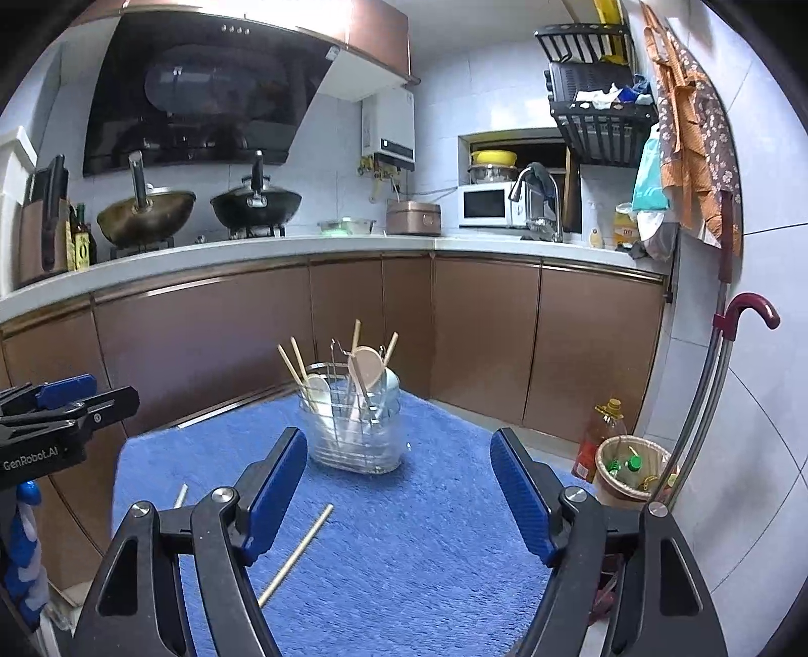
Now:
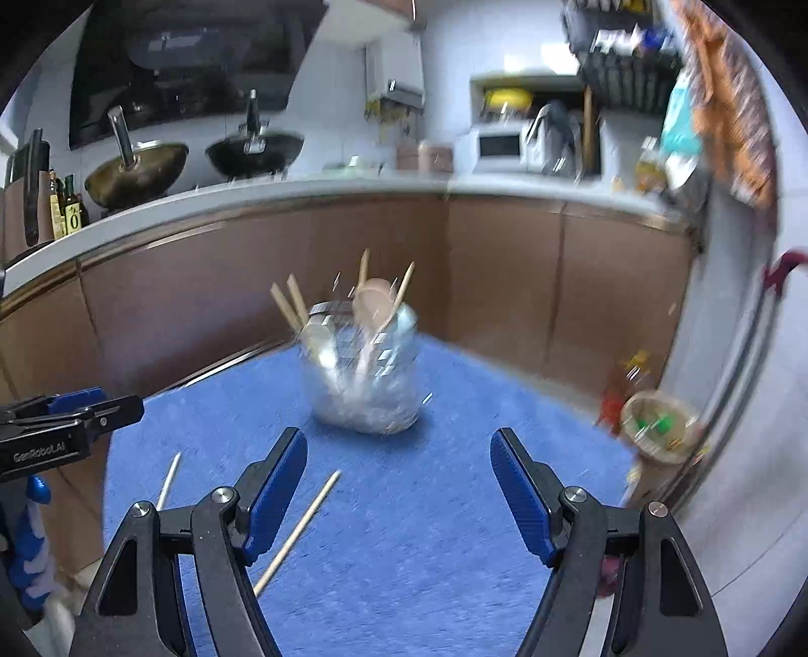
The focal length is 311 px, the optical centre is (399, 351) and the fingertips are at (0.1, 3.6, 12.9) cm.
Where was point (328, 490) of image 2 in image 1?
[324, 520]
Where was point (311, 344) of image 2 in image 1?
[310, 394]
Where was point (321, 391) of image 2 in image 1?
[318, 436]
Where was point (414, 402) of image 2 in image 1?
[397, 449]
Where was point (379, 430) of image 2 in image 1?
[369, 470]
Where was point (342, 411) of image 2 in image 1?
[336, 453]
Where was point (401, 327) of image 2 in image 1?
[389, 384]
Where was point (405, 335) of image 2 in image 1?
[392, 390]
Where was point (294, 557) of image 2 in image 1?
[294, 574]
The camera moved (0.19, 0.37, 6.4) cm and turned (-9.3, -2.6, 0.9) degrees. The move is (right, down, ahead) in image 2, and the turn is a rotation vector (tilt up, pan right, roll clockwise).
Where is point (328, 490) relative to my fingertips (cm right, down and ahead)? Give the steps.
In image 1: (324, 520)
Lens distortion: too large to triangulate
Depth ~ 29.6 cm
Right of the camera ~ -7.3 cm
Down from the camera ~ 14.5 cm
Offset = (right, down, depth) - fingertips = (-7.3, 14.5, 29.6) - (0.1, 3.6, 12.9) = (-7.4, 10.9, 16.7) cm
Would the fingertips close on that exact spot? no
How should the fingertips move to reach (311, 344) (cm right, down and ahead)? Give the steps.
In image 1: (310, 394)
Lens distortion: too large to triangulate
Depth ~ 36.1 cm
Right of the camera ~ -10.4 cm
Down from the camera ~ -0.9 cm
Offset = (right, down, depth) - fingertips = (-10.4, -0.9, 36.1) - (0.1, 3.6, 12.9) = (-10.5, -4.5, 23.2) cm
Would the fingertips close on that exact spot? no
